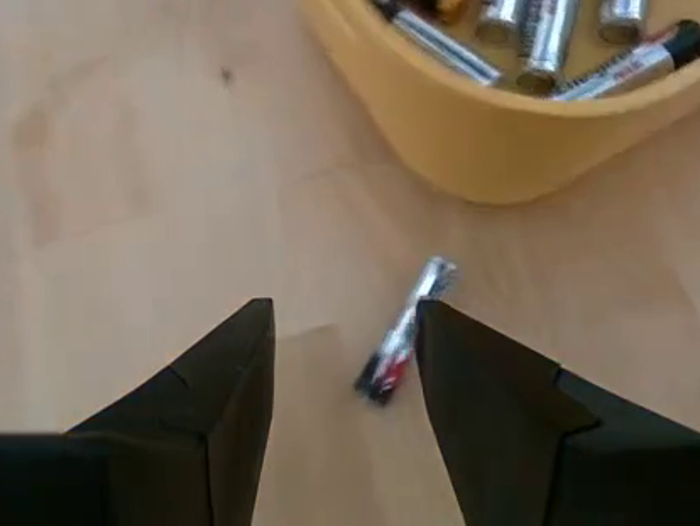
Best lateral move for the gripper to line up with the yellow tray at column 497, row 144: right.
Vertical direction in the photo, the silver battery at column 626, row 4 to the yellow tray at column 497, row 144: down.
With respect to the fingertips, the silver battery shows up on the right side of the frame.
